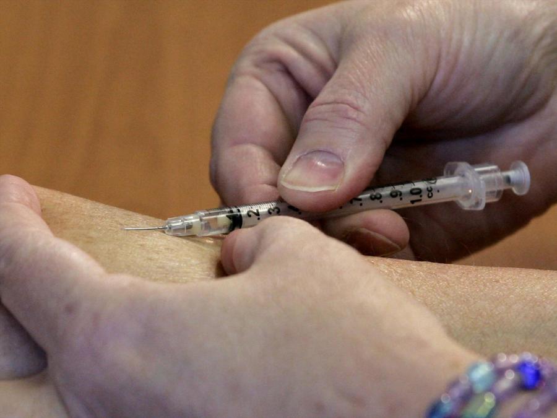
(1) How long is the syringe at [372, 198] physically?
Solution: About 11 centimeters, I think.
